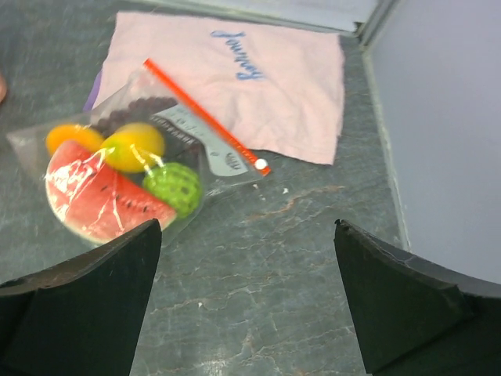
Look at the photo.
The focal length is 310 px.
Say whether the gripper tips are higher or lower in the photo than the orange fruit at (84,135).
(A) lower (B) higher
(A)
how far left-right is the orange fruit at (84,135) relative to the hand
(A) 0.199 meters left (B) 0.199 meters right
(A)
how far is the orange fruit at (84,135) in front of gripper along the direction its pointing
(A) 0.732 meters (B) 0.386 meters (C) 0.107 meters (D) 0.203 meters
(D)
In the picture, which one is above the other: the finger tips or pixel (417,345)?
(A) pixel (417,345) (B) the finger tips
(B)
